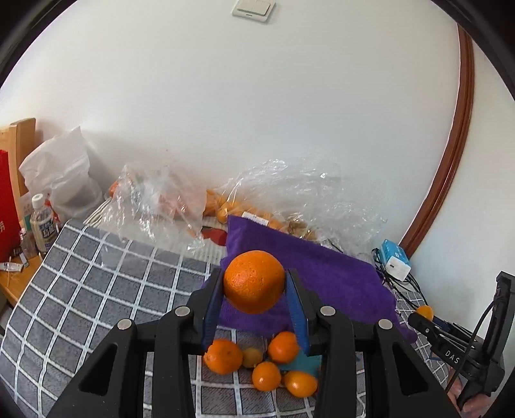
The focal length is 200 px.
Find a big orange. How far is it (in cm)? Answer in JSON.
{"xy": [254, 276], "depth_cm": 10.3}
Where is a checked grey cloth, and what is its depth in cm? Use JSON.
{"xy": [93, 279], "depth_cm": 18.9}
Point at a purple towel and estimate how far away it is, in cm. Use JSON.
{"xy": [346, 283], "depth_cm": 37.7}
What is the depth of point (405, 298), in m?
0.401
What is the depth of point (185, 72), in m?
0.338
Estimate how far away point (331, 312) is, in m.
0.072
